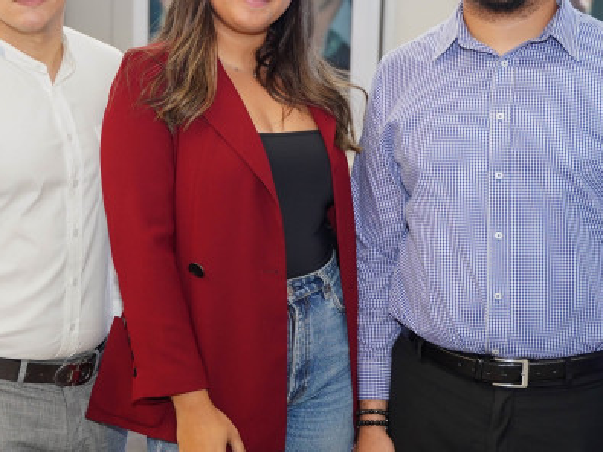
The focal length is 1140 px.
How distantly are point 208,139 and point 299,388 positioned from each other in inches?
18.2

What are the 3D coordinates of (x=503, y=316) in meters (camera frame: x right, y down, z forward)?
(0.35, 0.16, 2.03)

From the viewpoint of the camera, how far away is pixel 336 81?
2.16 meters

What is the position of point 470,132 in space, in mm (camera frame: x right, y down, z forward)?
(304, -169, 2057)

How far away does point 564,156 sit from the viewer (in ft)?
6.59

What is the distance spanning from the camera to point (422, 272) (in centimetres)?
211

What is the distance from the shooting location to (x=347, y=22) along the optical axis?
17.6 ft

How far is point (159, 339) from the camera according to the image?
1.84m

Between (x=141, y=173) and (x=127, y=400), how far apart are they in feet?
1.32

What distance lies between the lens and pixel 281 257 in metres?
1.91

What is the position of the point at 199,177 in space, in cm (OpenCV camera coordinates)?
(-17, -8, 187)

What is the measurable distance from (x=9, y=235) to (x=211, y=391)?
45 centimetres

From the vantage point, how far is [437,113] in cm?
209

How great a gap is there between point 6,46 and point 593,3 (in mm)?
3408

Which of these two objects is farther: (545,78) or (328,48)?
(328,48)

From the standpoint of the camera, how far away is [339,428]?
2.06m

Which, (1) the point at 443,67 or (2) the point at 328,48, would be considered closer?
(1) the point at 443,67

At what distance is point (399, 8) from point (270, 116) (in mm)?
3739

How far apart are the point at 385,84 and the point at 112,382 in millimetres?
774

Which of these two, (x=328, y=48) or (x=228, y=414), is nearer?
(x=228, y=414)

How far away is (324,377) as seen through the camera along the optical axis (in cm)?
203
